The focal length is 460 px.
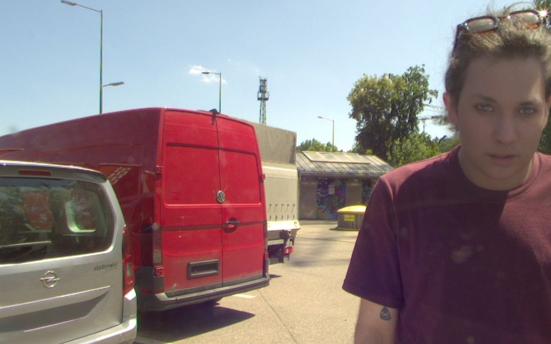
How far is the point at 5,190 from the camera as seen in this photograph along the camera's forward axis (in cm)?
324

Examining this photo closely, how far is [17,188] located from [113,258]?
0.90 m

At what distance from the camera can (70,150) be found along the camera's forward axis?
6029 millimetres

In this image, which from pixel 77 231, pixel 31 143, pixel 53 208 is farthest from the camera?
pixel 31 143

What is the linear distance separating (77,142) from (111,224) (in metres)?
2.55

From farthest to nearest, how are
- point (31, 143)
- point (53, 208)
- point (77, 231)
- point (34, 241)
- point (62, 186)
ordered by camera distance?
point (31, 143)
point (77, 231)
point (53, 208)
point (62, 186)
point (34, 241)

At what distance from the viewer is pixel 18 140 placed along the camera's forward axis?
7.06 meters

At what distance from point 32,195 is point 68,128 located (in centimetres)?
310

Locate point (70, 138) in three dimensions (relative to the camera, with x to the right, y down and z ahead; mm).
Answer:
(-2740, -412, 6080)

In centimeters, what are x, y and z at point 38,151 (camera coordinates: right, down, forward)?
(-342, -27, 658)

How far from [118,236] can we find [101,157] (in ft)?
6.34

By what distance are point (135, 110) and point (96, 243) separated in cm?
204

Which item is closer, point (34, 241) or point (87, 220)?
point (34, 241)

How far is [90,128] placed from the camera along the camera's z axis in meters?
5.82

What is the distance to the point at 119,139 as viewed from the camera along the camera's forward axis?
539 cm

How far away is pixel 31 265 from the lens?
10.5 ft

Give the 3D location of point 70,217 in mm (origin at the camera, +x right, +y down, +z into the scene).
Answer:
(-1976, 411, 4329)

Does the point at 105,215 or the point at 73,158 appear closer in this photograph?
the point at 105,215

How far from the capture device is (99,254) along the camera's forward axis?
12.1 ft

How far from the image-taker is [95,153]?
5.67 metres

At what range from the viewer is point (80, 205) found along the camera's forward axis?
3.70 meters

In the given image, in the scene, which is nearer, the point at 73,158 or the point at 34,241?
the point at 34,241

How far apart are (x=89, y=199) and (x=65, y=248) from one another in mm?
497
